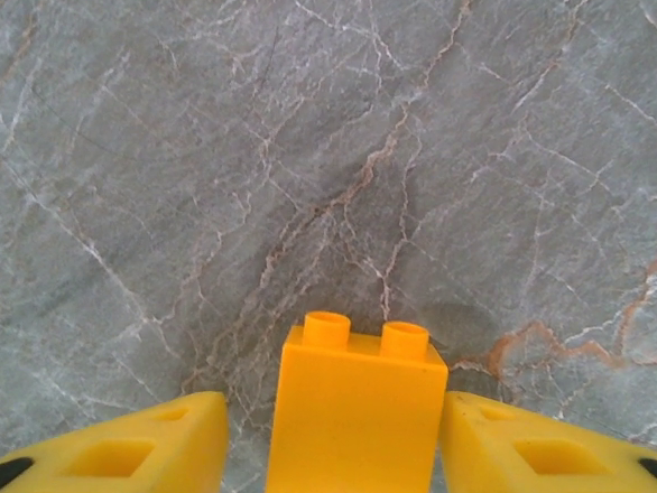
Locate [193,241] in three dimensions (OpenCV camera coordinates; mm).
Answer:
(-30, -1, 98)

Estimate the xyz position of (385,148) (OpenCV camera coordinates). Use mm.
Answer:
(12, -21, 94)

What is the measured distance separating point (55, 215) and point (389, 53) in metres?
0.082

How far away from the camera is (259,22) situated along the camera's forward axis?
3.68 inches

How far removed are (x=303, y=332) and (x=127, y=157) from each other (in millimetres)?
55

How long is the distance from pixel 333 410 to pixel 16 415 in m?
0.077

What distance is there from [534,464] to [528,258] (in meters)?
0.042

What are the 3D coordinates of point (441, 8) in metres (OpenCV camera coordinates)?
(0.024, -0.050, 0.092)

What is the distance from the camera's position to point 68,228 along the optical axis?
9.9 cm

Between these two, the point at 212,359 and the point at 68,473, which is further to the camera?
the point at 212,359

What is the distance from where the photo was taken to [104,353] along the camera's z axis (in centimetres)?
10.0

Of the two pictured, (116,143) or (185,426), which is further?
(116,143)

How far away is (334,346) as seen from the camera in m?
0.085

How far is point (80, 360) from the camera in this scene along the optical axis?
0.331 feet

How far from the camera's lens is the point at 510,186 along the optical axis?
0.094 metres

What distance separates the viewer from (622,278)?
0.309ft

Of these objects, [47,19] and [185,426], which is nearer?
[185,426]

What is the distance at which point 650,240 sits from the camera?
0.093 meters

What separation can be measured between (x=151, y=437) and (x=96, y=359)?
0.038m

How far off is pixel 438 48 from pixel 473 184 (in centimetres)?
3.0

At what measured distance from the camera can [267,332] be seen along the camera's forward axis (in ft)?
0.323
